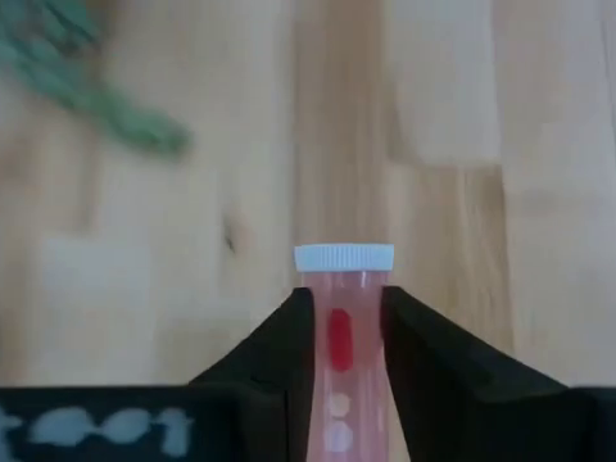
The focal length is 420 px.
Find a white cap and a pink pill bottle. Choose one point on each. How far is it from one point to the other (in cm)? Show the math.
White cap: at (344, 258), depth ≈ 12.3 cm
Pink pill bottle: at (340, 345), depth ≈ 12.5 cm
Difference in the image plane ≈ 2.6 cm
Depth difference = 12.5 - 12.3 = 0.2 cm
Distance = sqrt(difference in the image plane^2 + depth difference^2) = sqrt(2.6^2 + 0.2^2) = 2.6 cm
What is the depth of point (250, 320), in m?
0.15
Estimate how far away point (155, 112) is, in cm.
16.5
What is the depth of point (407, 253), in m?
0.15
